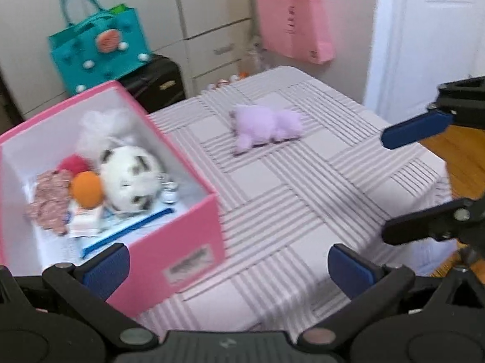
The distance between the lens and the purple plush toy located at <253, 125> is 17.4 in.
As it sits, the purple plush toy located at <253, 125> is 1.5 in tall.
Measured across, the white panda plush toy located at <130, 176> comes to 2.7 in.
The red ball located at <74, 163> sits 16.1 in from the camera.
